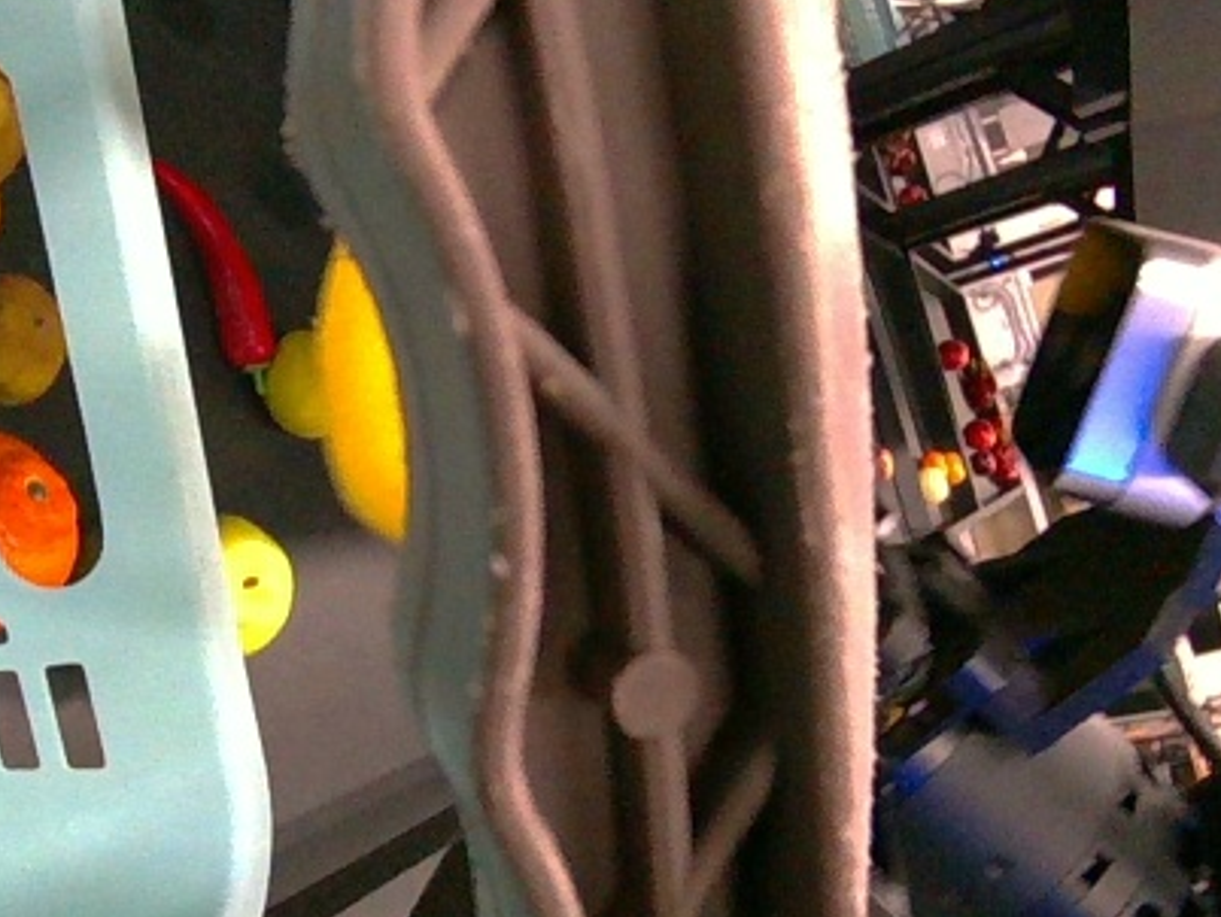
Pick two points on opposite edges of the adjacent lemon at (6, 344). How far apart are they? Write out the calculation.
Physical size ~ 6.4 cm
Edges: (6, 274), (6, 405)
Size in pixels = 405 - 274 = 131 px
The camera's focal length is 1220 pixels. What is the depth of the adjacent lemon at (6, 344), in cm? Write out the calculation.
Depth = focal length * physical size / size in pixels = 1220 * 6.4 / 131 = 59.6 cm
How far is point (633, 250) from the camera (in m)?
0.065
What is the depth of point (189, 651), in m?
0.236
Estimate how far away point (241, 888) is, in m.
0.243
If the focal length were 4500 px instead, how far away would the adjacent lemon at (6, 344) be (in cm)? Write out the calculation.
Depth = focal length * physical size / size in pixels = 4500 * 6.4 / 131 = 219.8 cm
